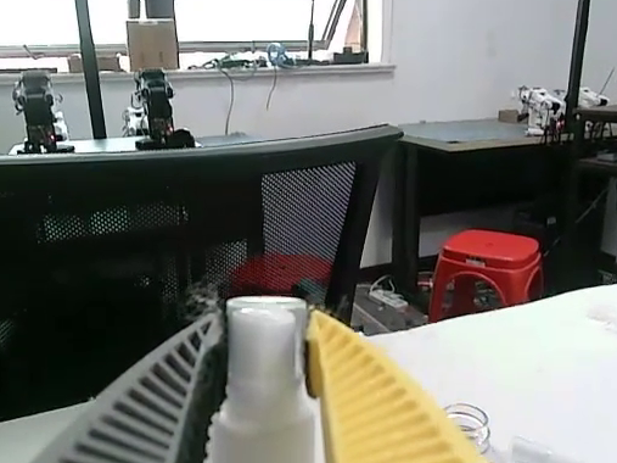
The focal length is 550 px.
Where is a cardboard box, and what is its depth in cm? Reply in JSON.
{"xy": [152, 42], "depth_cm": 176.1}
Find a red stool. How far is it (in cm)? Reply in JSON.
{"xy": [498, 258], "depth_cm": 157.3}
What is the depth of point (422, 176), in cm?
204.2
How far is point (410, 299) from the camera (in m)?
2.055
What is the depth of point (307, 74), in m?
2.068
